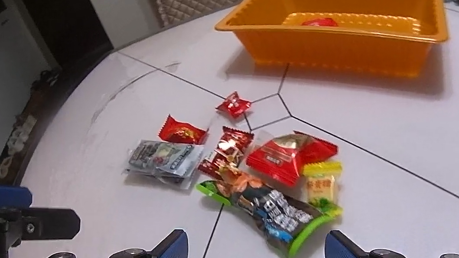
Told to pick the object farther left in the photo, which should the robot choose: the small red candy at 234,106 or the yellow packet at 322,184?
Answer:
The small red candy.
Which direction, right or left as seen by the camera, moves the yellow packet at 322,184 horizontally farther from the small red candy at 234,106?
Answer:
Right.
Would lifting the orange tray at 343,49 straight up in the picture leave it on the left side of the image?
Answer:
No.
